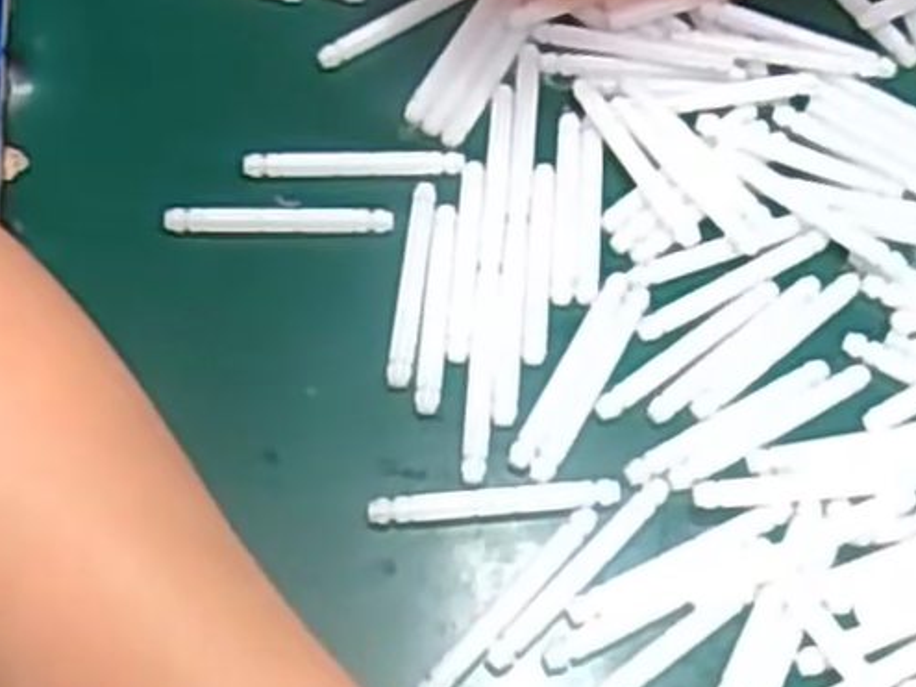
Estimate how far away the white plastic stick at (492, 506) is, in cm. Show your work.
Edges: (365, 514), (620, 494)
Real span ≈ 6.0 cm
Span in pixels = √((620 − 365)² + (514 − 494)²) = 256 px
Focal length ≈ 1350 px
Depth = focal length × real span / span in pixels = 1350 × 6.0 / 256 = 31.6 cm
